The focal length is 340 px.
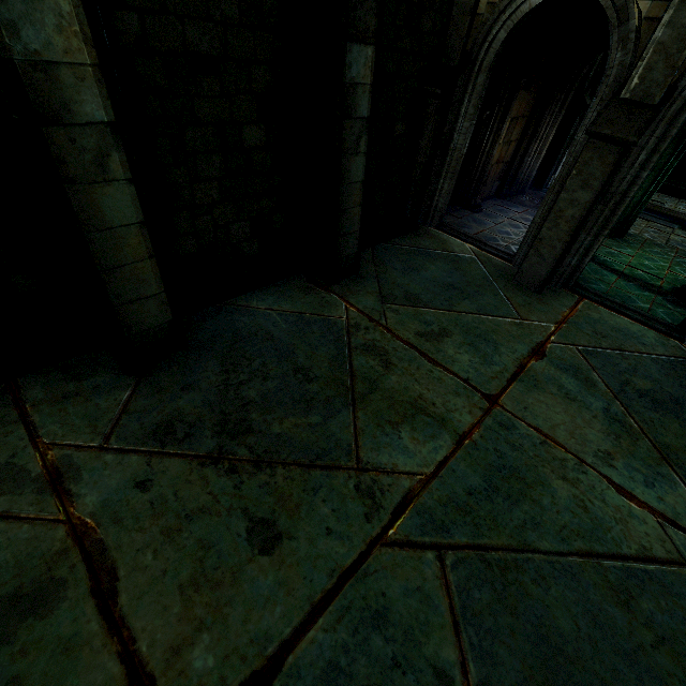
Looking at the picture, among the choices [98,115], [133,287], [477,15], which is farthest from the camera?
[477,15]

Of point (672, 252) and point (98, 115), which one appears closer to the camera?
point (98, 115)

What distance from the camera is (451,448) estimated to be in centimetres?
371

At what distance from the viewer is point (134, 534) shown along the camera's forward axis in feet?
8.90

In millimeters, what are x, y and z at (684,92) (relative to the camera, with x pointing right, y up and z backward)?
(4728, 3466, -4750)

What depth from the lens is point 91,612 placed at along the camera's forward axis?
234 centimetres

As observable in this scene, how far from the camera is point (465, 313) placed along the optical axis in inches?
225

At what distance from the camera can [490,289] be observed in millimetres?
6426

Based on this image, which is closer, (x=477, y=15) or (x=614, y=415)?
(x=614, y=415)

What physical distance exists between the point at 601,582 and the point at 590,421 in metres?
1.93

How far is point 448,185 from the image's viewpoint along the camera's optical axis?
771 cm

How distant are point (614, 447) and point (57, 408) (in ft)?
20.0

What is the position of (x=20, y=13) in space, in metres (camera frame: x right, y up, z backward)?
(-2.08, 2.13, -2.22)

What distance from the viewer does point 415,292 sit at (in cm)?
601

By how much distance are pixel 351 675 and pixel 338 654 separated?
5.4 inches

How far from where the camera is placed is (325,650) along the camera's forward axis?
236 centimetres

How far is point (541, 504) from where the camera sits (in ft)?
11.1

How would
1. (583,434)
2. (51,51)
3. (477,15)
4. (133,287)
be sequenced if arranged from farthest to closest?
(477,15) → (583,434) → (133,287) → (51,51)

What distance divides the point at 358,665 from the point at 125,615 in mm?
1625

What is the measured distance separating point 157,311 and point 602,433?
5424 mm

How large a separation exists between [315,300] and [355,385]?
179 centimetres

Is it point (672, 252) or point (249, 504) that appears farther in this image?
point (672, 252)

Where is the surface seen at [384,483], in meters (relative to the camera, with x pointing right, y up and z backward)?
(0.40, -1.36, -3.31)
